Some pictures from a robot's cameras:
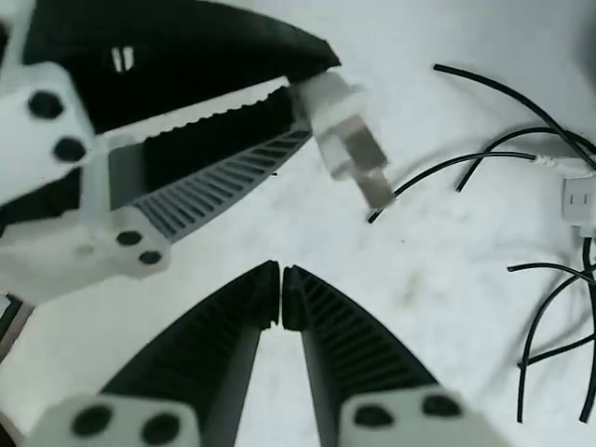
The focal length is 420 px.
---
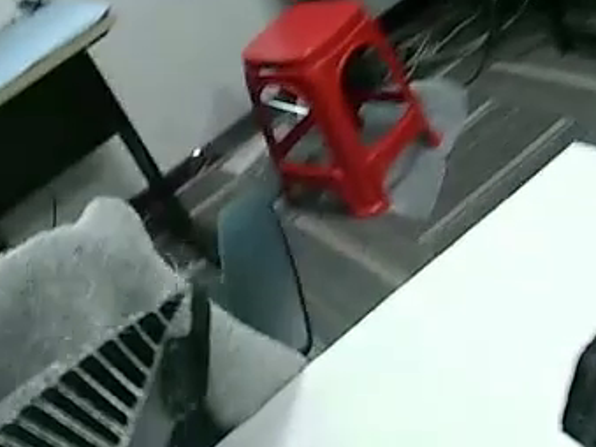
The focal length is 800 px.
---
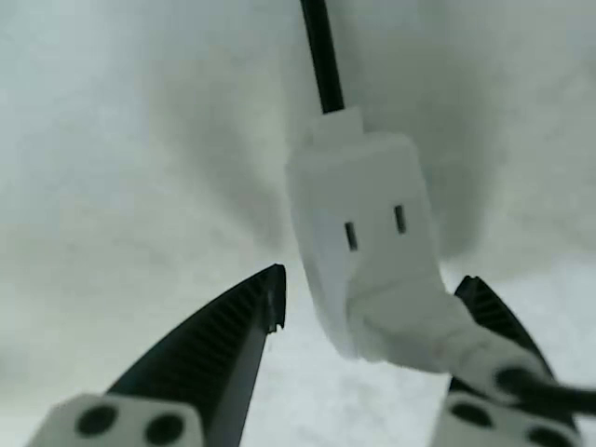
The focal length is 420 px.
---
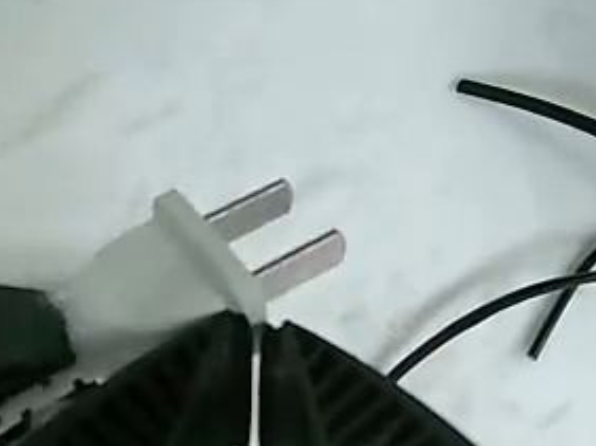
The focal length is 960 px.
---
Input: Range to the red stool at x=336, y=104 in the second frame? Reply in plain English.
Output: 182.1 cm, roughly.
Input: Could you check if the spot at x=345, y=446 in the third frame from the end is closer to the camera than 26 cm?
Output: no
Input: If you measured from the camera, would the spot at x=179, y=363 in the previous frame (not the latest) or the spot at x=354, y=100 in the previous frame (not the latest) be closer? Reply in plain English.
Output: The spot at x=179, y=363 in the previous frame (not the latest) is closer to the camera.
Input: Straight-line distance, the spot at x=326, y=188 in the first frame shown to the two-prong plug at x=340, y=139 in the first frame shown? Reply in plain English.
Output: Around 18.4 cm.
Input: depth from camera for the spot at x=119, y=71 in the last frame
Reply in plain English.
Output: The depth is 29.5 cm.
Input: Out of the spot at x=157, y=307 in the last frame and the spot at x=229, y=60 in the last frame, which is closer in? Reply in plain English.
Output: The spot at x=157, y=307 in the last frame sits closer.
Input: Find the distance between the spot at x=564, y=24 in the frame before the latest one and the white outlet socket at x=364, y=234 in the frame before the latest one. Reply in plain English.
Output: That's roughly 7.4 cm.
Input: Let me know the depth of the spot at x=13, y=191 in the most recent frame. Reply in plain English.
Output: The camera is 28.5 cm from the spot at x=13, y=191 in the most recent frame.
